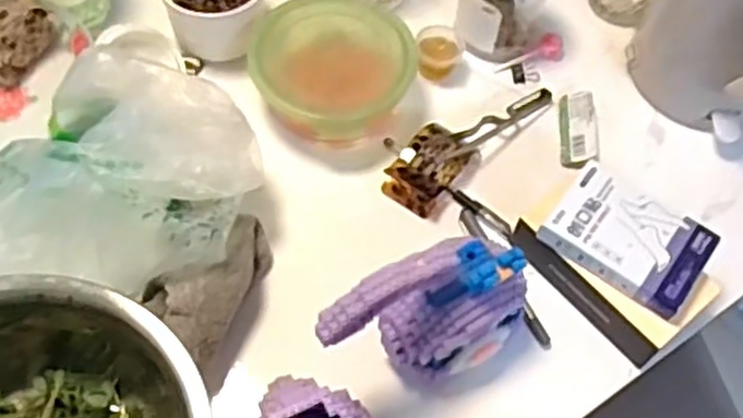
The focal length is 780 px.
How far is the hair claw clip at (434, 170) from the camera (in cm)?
69.9
